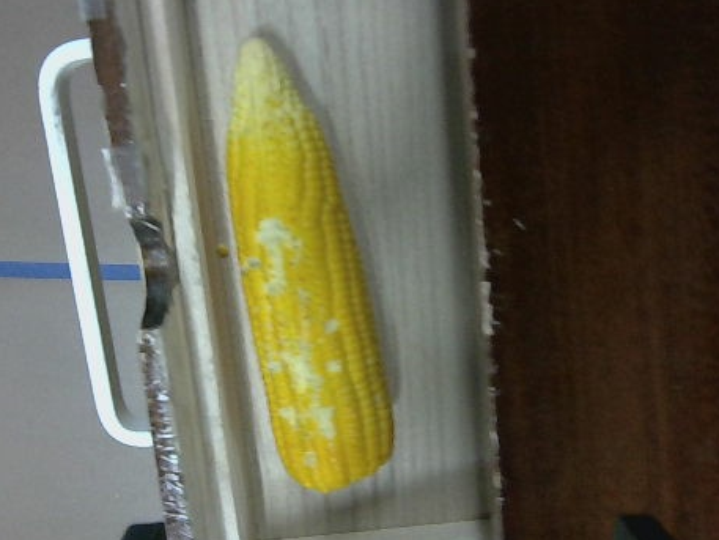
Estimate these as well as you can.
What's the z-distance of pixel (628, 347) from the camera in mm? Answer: around 244 mm
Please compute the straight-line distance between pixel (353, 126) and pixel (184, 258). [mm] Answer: around 88 mm
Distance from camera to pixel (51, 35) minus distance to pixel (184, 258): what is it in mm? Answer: around 142 mm
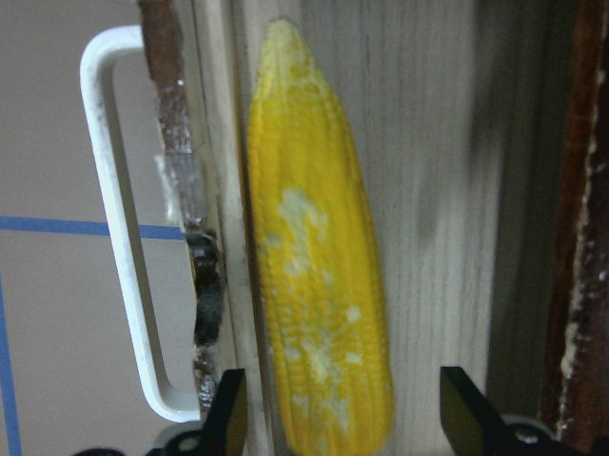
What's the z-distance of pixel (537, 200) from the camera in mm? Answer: around 212 mm
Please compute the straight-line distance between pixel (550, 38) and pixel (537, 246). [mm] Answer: around 96 mm
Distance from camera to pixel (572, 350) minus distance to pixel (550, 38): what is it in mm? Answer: around -52 mm
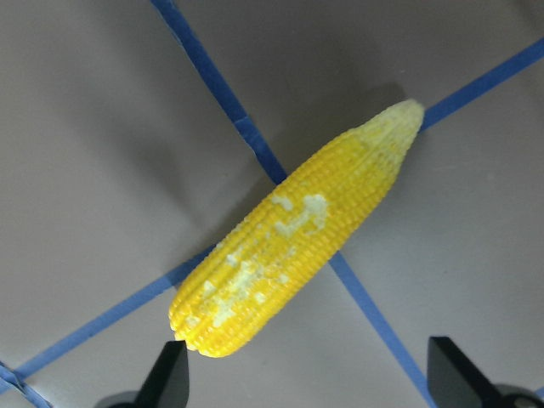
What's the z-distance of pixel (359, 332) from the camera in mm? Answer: around 276 mm
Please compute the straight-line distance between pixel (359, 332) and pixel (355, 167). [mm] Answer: around 135 mm
